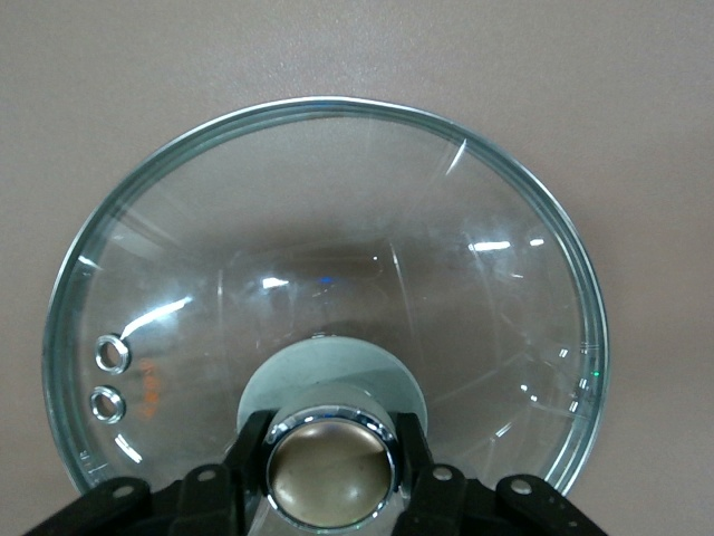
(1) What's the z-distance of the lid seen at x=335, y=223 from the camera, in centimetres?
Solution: 17.9cm
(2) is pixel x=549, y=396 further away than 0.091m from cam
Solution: yes
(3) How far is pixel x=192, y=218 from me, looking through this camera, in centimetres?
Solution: 17.5cm
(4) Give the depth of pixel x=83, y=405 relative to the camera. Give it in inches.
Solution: 7.5in
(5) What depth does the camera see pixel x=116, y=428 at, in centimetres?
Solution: 19.3cm
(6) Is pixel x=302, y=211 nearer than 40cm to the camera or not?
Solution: yes
